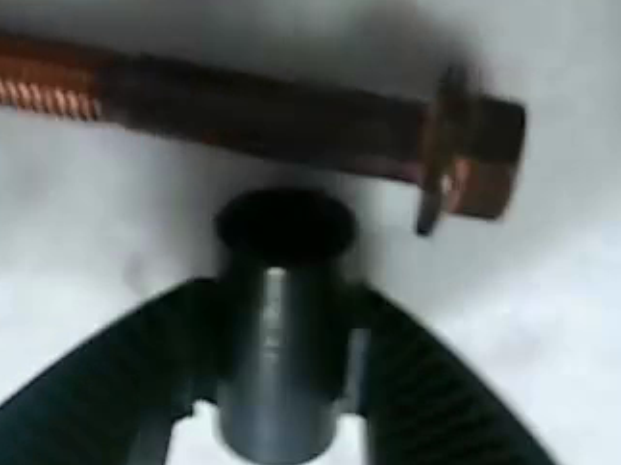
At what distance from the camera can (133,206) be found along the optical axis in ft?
0.370

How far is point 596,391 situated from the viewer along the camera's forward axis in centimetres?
12.0

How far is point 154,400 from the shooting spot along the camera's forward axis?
10.5 centimetres

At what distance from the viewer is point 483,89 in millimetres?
98

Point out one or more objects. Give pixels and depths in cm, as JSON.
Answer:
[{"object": "short black sleeve", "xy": [283, 287], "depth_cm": 10.3}, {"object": "copper bolt", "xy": [208, 104], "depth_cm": 9.2}]

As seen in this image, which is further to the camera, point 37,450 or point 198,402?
point 198,402

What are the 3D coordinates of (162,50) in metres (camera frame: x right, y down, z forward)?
(-0.017, -0.021, 0.100)

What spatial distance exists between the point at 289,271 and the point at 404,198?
18 millimetres

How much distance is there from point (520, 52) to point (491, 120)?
0.011 metres

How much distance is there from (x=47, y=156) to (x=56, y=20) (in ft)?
0.062

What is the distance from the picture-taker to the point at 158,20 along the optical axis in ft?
0.323

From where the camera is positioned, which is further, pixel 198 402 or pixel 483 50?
pixel 198 402

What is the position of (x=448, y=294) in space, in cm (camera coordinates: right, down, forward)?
(1.8, 0.8, 11.4)

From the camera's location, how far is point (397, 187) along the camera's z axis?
4.19 inches

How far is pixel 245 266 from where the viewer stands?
104 mm

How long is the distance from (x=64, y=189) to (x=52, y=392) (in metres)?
0.027

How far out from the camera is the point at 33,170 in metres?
0.112
